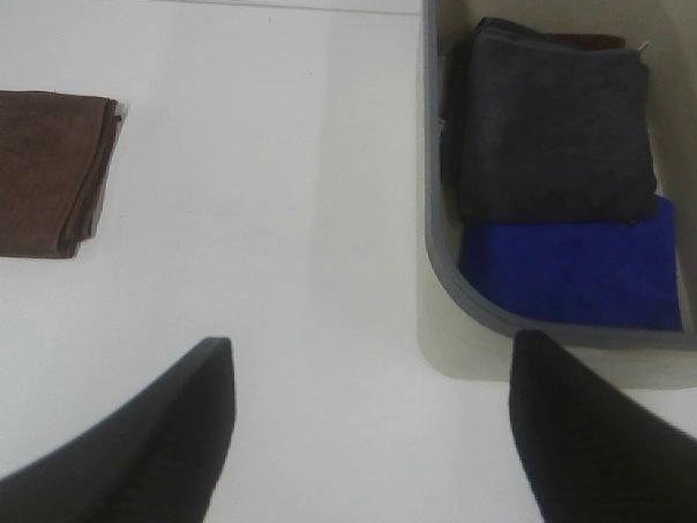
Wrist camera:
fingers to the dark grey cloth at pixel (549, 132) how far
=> 408 mm
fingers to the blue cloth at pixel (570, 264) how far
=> 363 mm
